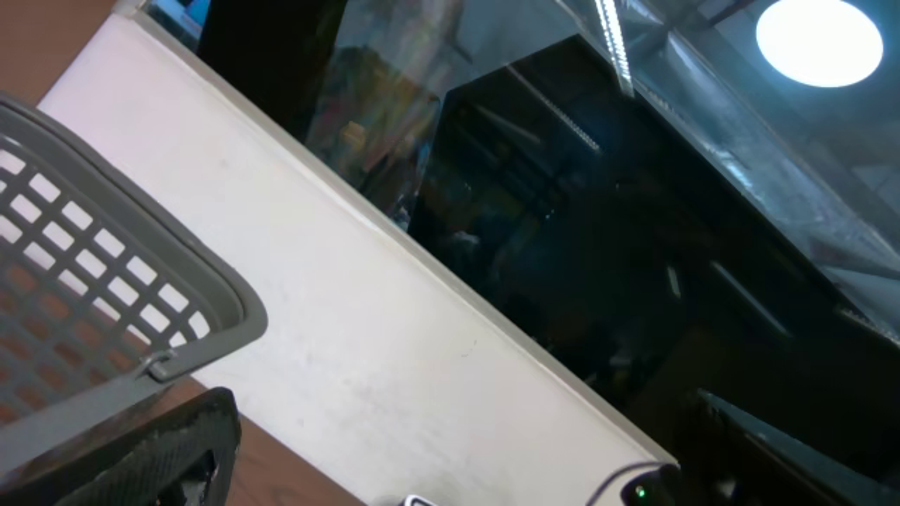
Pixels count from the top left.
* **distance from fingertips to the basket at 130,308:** 0.389 metres
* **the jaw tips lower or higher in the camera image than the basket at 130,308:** lower
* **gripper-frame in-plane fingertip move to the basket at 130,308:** left 0.269 metres, then down 0.135 metres
